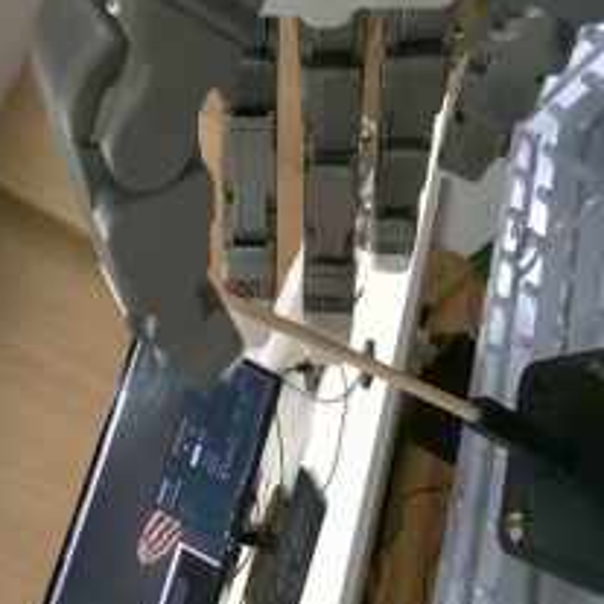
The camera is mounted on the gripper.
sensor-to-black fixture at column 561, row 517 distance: 0.16 m.
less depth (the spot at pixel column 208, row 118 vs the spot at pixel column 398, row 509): The spot at pixel column 398, row 509.
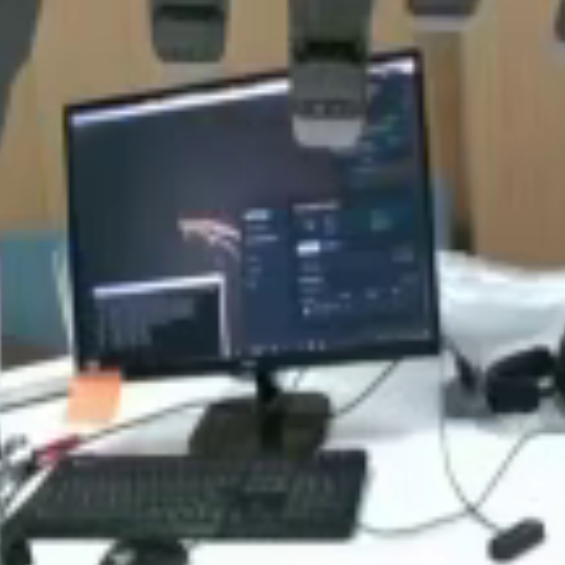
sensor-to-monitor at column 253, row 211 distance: 1.06 m.
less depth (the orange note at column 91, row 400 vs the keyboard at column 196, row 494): The keyboard.
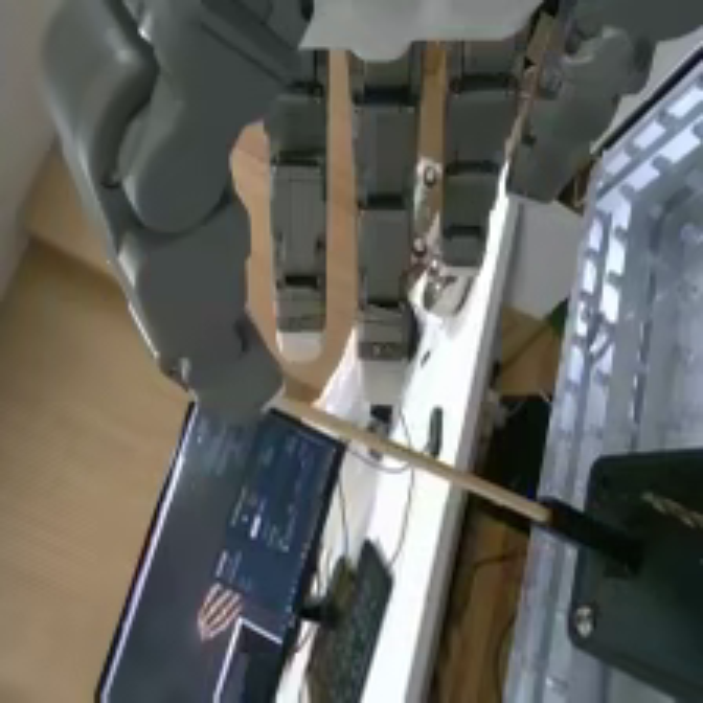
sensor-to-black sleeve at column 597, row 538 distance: 0.18 m.
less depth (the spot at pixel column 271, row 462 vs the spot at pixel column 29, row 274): The spot at pixel column 271, row 462.
